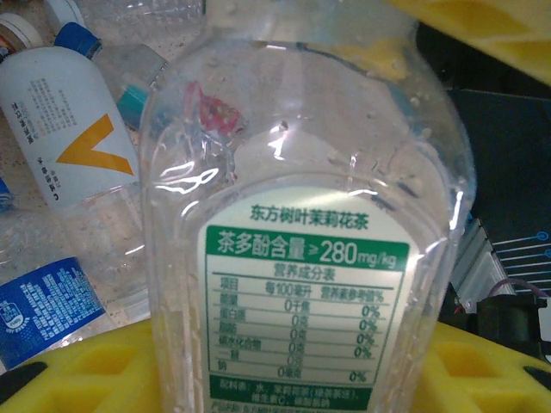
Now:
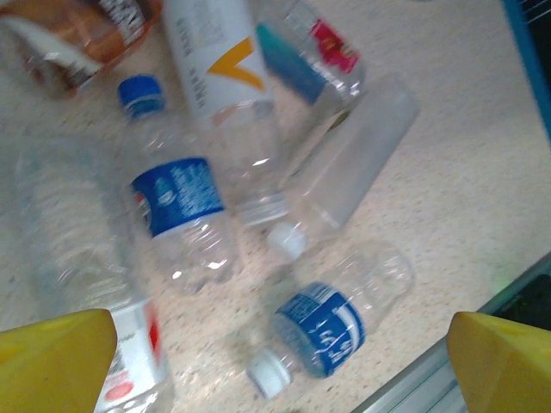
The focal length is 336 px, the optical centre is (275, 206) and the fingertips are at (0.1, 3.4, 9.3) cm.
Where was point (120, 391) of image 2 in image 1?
out of view
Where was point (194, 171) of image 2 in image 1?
[52, 281]
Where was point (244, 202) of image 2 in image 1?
[127, 295]
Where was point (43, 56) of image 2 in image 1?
out of view
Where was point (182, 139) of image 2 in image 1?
[37, 242]
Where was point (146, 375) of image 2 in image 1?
out of view
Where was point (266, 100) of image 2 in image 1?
[136, 181]
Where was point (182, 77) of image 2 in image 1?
[31, 165]
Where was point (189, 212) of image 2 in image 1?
[51, 333]
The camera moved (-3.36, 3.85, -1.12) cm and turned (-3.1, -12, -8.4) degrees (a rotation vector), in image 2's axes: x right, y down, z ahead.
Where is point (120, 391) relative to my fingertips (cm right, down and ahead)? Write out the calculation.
In image 1: out of view, so can't triangulate
Depth by eye ≈ 18.2 cm
Right of the camera ≈ -8.5 cm
Down from the camera ≈ 10.2 cm
Offset = (right, down, depth) − fingertips = (-8.5, 10.2, 18.2) − (0.1, 3.4, 9.3) = (-8.6, 6.8, 8.9) cm
Would the fingertips close on that exact spot? no
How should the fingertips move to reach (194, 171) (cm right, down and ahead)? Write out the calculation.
In image 1: (52, 281)
Lens distortion: small
With the camera's turn undone = (52, 281) rotated by (3.1, 12, 8.4) degrees = (137, 231)
Parallax in y = 231 − 171 = 60 px
Pixels from centre = 231 − 206 = 25 px
Depth = (focal length × move down − pixels from centre × move ahead) / parallax = (336 × 3.85 − 25 × (-1.12)) / 60 = (1293.6 − (-28)) / 60 = 1321.6 / 60 = 22.0 cm
Right of the camera = (x − centre x) × depth / focal length = (194 − 275) × 22.0 / 336 = -5.3 cm
Down from the camera = (y − centre y) × depth / focal length = (171 − 206) × 22.0 / 336 = -2.3 cm
Offset = (right, down, depth) − fingertips = (-5.3, -2.3, 22.0) − (0.1, 3.4, 9.3) = (-5.4, -5.7, 12.7) cm
Would the fingertips close on that exact spot? no
